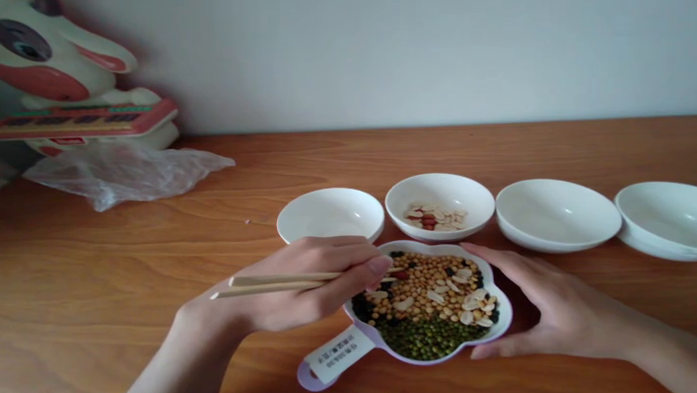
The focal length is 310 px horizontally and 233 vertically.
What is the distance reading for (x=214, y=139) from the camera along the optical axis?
0.618 metres

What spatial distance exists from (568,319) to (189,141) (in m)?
0.669

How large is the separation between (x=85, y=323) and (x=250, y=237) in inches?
7.66

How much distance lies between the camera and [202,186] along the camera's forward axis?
0.504m

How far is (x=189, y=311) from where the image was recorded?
20.9cm

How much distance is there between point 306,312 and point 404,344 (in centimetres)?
10.5

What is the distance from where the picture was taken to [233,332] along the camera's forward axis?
19.5cm

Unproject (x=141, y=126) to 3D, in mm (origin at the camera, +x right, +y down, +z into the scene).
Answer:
(-311, -139, 498)

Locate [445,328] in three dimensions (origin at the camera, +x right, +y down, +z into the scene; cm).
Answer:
(8.3, 15.1, 24.8)

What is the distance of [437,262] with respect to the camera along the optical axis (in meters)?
0.308

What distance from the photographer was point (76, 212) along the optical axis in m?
0.492

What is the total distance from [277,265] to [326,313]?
5.5cm

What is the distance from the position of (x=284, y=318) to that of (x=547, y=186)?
0.312 meters

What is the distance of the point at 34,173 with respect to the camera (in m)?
0.448

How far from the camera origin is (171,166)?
1.562 feet

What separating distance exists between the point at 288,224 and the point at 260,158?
26.2 cm

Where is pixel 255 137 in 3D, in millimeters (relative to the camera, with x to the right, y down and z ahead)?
(-176, -149, 616)

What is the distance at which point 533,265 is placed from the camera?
259mm
